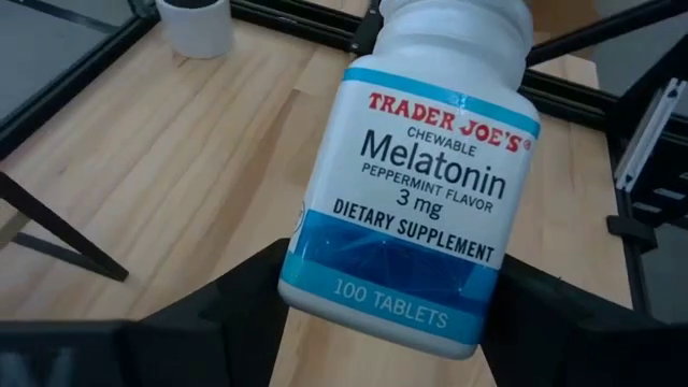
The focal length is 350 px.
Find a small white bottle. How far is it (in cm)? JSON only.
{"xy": [398, 246], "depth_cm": 7.5}
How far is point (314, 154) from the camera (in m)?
0.446
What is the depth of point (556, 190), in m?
0.466
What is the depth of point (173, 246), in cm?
36.0
